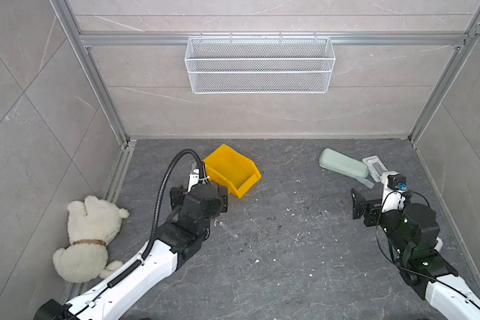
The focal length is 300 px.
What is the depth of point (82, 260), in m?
0.832
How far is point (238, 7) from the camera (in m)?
0.877
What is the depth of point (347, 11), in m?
0.893
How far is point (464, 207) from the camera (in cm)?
100.5
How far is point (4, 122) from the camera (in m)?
0.686
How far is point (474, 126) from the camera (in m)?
0.953
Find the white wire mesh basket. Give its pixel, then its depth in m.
(208, 70), 0.958 m
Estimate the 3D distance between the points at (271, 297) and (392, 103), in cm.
82.6
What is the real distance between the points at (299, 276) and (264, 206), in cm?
25.6
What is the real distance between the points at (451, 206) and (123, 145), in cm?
127.1
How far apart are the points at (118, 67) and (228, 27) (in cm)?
39.8
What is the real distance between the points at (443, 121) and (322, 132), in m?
0.431
